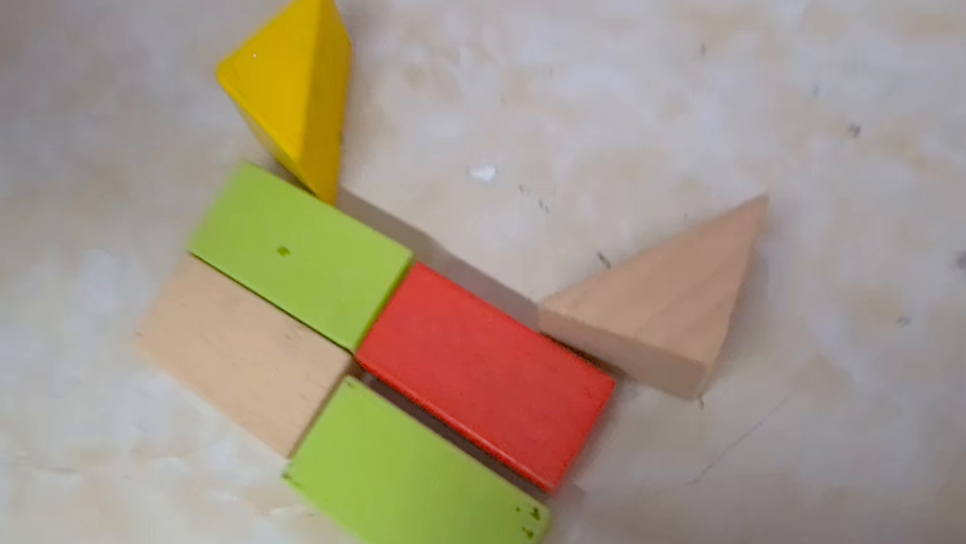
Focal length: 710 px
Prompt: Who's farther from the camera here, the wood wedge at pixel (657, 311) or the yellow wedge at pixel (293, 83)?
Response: The yellow wedge.

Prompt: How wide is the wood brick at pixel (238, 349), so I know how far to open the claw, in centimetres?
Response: 2.9 cm.

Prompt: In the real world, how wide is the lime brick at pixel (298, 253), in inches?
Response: 1.2 in.

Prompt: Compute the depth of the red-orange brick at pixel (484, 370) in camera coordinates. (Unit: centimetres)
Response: 17.3 cm.

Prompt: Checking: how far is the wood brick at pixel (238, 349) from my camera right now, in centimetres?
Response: 18.7 cm.

